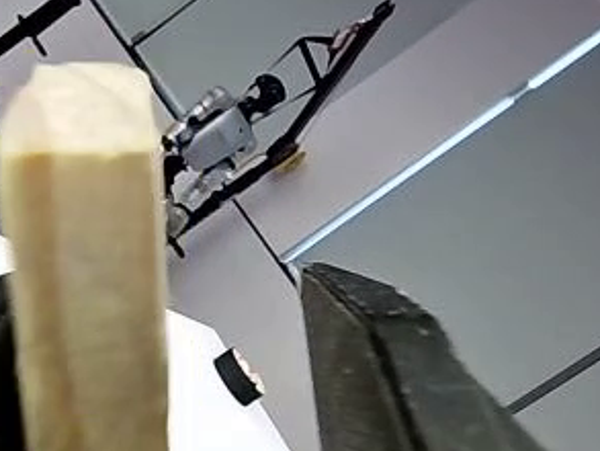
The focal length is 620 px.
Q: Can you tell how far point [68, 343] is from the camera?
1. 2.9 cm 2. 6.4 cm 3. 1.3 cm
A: 2
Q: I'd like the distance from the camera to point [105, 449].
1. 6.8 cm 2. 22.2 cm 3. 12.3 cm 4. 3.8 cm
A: 1
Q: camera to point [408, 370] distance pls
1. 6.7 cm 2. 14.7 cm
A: 1
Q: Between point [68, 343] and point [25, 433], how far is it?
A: 1.3 cm.
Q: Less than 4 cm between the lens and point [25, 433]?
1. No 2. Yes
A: 1
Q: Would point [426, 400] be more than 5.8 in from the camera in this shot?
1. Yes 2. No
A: 2
